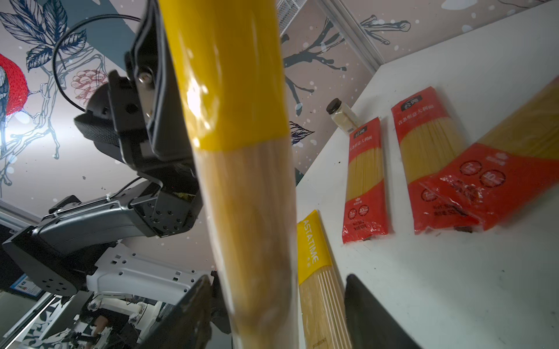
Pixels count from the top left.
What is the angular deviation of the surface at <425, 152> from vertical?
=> ~85 deg.
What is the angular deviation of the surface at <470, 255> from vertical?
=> ~90 deg.
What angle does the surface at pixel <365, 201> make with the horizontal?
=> ~5 deg.
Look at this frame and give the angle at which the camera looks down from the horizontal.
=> ~21 deg.
